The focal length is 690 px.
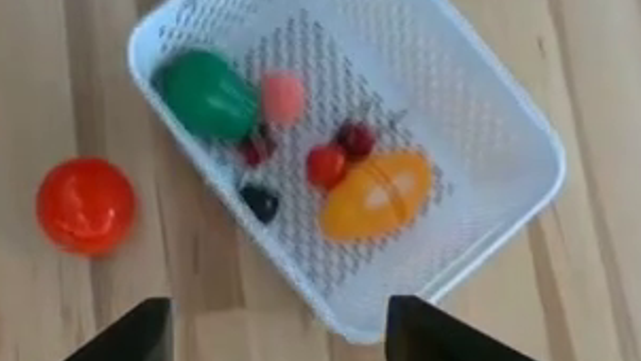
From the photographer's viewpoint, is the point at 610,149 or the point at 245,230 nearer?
the point at 245,230

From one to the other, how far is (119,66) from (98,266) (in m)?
0.123

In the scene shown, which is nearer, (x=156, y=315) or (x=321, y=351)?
(x=156, y=315)

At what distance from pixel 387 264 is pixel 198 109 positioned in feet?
0.480

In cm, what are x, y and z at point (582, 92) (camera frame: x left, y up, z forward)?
(-16.6, 5.6, 47.3)

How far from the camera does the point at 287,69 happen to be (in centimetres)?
42.6

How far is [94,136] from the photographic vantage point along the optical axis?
40.2 centimetres

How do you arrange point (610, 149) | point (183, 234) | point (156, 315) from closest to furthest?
1. point (156, 315)
2. point (183, 234)
3. point (610, 149)

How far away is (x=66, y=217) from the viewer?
1.157 feet

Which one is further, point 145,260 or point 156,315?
point 145,260

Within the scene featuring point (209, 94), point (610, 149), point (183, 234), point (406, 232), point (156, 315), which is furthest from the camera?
point (610, 149)

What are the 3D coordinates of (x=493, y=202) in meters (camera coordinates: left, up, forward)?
(-0.097, -0.013, 0.413)

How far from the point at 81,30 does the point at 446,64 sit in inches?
8.55

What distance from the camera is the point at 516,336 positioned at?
1.416 feet

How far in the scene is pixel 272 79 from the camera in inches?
15.76

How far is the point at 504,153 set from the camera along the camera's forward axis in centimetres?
39.5

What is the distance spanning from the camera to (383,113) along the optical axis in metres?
0.436

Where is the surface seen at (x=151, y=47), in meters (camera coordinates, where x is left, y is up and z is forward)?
(0.090, 0.070, 0.357)

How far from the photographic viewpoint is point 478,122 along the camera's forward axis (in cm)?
39.9

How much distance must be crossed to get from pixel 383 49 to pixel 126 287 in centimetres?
20.8

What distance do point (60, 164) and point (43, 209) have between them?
2.6 centimetres

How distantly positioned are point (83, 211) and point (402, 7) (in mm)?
204

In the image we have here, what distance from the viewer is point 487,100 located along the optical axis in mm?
382
